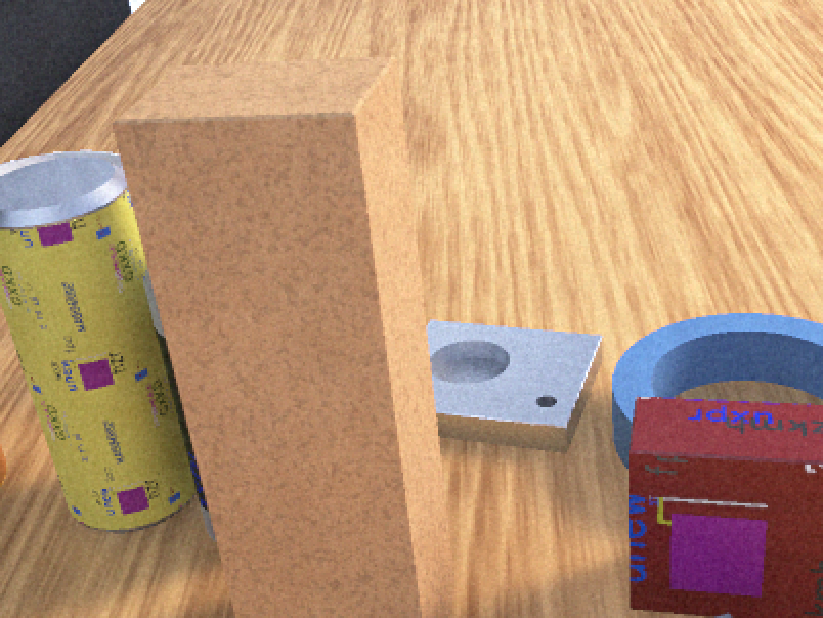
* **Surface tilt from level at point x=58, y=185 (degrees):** 0
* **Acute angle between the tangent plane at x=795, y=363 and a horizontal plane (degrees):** 90
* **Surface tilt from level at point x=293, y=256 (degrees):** 90
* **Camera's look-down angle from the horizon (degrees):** 29
